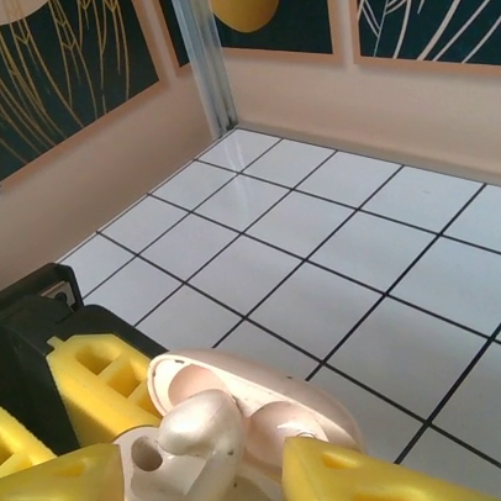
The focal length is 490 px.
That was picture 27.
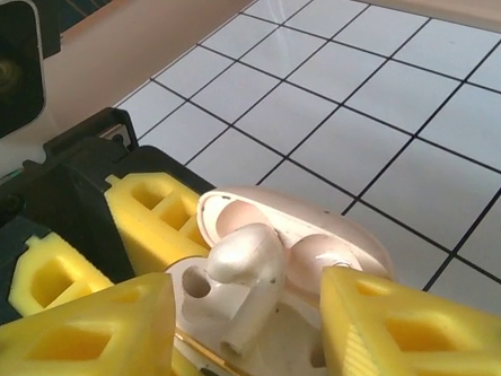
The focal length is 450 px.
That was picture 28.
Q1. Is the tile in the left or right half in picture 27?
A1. Right.

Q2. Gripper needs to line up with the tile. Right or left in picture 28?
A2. Right.

